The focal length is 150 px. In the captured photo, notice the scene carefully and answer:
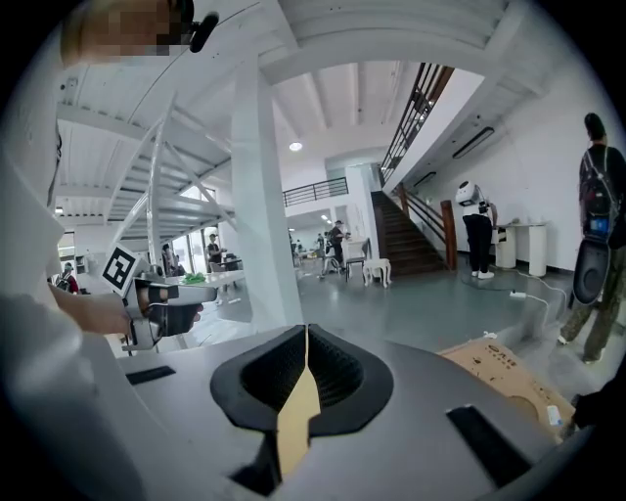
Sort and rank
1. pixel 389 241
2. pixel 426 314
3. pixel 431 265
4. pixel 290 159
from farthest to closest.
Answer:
pixel 290 159 > pixel 389 241 > pixel 431 265 > pixel 426 314

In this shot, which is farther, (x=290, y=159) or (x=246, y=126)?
(x=290, y=159)

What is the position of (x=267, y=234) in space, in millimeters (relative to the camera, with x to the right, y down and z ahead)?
(-239, -86, 774)

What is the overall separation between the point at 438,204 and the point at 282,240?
4949 millimetres

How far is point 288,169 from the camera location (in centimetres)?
638.0

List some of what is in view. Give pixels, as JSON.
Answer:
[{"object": "flat cardboard box", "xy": [510, 377]}]

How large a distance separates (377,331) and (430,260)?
2.426m

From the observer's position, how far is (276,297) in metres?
0.795

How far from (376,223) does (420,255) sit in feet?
4.540

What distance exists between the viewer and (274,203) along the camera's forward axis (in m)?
0.858

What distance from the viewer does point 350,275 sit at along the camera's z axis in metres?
3.349

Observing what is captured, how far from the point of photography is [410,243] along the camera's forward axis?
314.0 cm

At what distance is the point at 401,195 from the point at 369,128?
4.045m

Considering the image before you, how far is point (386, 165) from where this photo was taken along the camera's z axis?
5.204m

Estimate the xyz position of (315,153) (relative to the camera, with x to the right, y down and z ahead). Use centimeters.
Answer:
(16.6, -446.2, 605.9)

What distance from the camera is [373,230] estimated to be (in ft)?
8.298

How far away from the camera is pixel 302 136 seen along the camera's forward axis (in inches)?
236.84

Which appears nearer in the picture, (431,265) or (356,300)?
(356,300)
